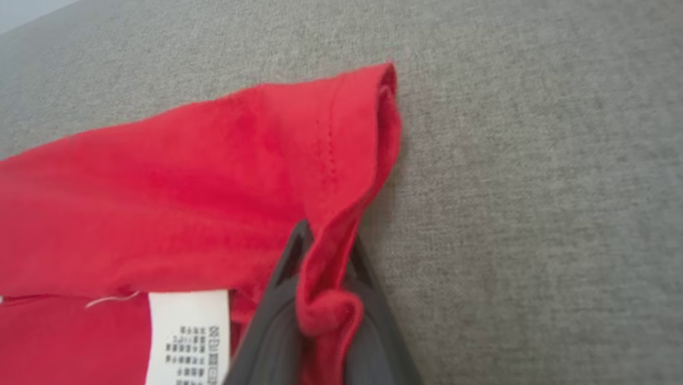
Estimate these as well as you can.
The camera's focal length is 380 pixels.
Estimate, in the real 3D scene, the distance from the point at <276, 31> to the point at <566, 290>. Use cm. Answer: 14.2 cm
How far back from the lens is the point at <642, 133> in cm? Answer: 9.5 cm
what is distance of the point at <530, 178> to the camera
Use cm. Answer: 9.7 cm
